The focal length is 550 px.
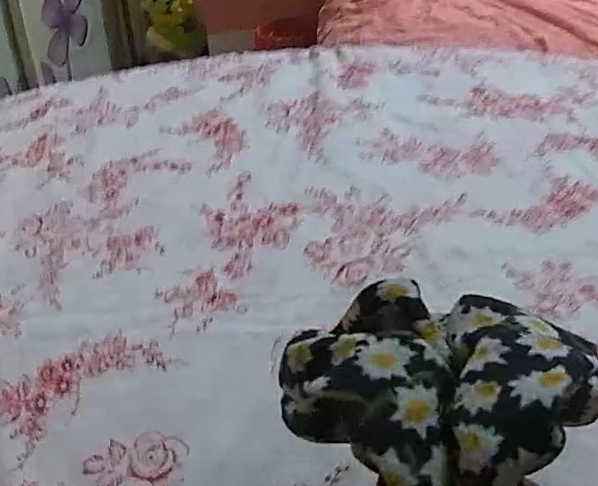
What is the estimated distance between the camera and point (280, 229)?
0.752 ft

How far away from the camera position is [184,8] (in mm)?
1982

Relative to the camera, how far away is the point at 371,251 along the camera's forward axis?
0.21 m

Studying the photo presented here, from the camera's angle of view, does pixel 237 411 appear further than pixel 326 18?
No

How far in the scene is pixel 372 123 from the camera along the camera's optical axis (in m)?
0.29

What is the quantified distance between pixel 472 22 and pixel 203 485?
126.1 cm

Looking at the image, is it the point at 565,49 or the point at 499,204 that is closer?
the point at 499,204

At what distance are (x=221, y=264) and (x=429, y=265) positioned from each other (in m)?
0.08

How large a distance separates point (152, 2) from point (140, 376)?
83.68 inches

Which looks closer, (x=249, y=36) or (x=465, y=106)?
(x=465, y=106)

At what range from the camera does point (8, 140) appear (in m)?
0.34

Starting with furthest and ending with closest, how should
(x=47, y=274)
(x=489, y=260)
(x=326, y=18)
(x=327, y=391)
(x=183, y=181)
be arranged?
(x=326, y=18) > (x=183, y=181) > (x=47, y=274) > (x=489, y=260) > (x=327, y=391)

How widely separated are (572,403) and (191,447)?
0.11 m

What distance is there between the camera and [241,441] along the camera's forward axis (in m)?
0.16

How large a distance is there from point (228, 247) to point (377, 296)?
11.5cm

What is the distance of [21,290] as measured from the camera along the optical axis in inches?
8.76

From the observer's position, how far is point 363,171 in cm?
25.7

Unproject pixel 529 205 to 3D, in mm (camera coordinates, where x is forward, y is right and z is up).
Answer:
(229, 101, 19)

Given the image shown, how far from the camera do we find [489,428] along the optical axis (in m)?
0.08

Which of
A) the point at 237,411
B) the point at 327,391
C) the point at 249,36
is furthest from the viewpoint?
the point at 249,36

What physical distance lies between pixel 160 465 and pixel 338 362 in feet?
0.28

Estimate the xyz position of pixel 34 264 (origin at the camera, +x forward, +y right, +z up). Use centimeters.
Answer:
(23.5, -12.4, -0.5)

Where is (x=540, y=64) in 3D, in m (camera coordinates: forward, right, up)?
(0.354, 0.163, 0.133)
